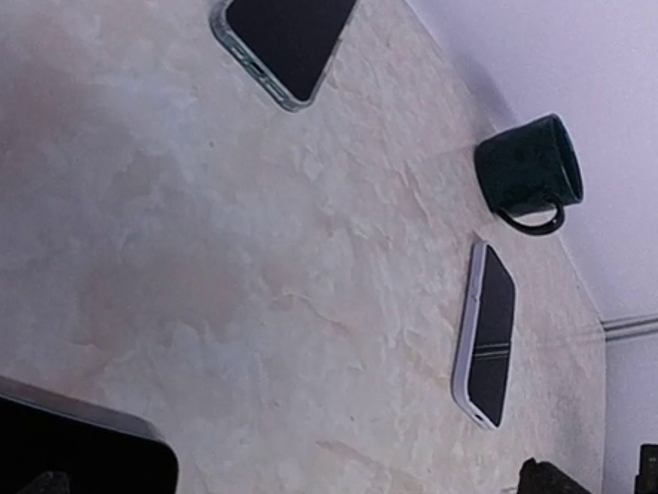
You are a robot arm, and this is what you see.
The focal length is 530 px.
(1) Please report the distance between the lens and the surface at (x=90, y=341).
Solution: around 0.17 metres
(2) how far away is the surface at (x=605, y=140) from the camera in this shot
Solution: around 0.58 metres
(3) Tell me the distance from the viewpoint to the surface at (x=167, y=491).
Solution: around 0.17 metres
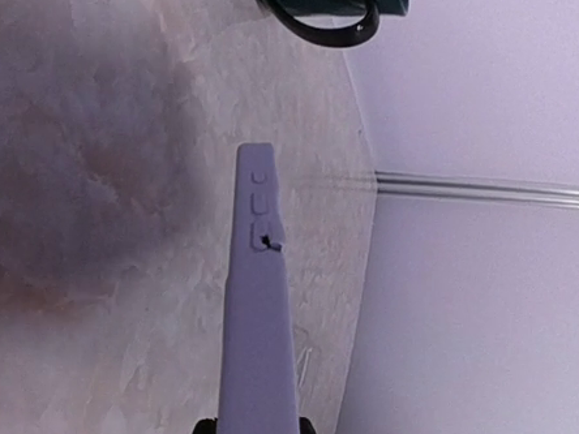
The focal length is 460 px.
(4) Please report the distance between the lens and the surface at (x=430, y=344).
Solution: around 0.72 metres
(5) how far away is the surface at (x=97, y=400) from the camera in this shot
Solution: around 0.15 metres
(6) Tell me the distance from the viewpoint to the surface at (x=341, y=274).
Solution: around 0.53 metres
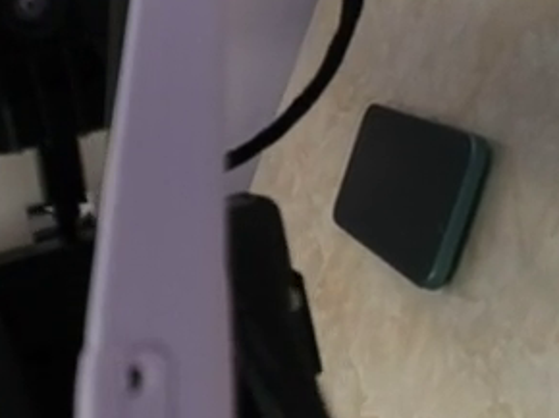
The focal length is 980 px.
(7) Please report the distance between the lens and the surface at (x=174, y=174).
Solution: around 0.09 metres
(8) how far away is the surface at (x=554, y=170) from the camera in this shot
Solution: around 0.38 metres
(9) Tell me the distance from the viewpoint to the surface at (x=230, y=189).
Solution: around 0.81 metres
